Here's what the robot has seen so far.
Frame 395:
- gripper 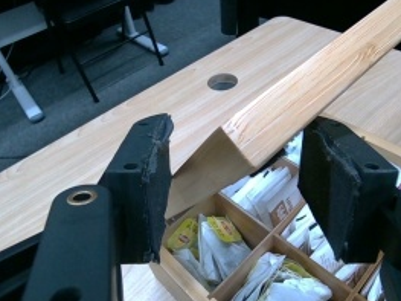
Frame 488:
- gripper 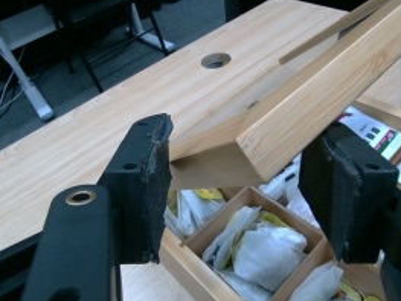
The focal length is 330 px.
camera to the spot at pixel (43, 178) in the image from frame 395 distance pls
About 43.5 cm
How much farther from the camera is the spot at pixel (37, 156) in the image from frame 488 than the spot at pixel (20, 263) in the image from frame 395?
37.3 cm
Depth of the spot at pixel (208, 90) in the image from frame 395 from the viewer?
About 52.6 cm
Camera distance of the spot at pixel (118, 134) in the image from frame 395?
About 47.6 cm
